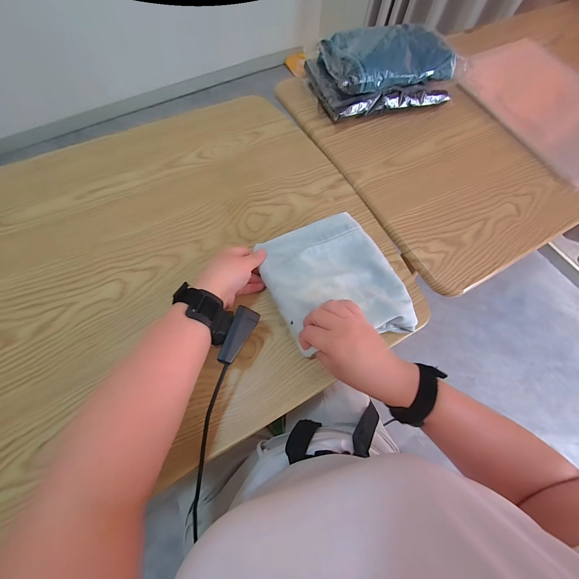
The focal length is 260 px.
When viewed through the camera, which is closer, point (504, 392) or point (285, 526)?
point (285, 526)

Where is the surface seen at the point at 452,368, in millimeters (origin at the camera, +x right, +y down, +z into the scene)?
(689, 333, 1110)

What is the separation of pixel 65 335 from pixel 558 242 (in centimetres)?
189.3

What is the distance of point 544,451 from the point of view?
278 mm

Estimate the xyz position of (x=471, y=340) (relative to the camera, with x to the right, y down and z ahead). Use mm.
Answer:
(806, 228, 1161)

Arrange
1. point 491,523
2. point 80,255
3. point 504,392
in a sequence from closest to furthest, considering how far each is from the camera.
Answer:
point 491,523 → point 80,255 → point 504,392

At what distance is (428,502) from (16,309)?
53.0 cm

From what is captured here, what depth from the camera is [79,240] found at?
0.413 metres

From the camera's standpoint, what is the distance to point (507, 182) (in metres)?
0.498

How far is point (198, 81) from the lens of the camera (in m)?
1.784

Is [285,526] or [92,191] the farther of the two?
[92,191]

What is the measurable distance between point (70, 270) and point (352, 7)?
1.852 meters

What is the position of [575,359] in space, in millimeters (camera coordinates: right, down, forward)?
(1327, 324, 1218)

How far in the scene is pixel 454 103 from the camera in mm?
585

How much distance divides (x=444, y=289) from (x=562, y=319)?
4.536ft

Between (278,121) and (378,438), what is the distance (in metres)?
0.668

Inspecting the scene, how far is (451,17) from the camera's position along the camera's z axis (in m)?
1.104

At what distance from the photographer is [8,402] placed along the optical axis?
321 mm

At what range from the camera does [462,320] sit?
120.1cm

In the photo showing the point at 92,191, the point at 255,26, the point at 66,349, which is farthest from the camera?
the point at 255,26

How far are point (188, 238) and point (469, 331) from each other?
1.258 meters

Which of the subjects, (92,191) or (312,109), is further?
(312,109)

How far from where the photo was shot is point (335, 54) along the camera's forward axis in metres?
0.500
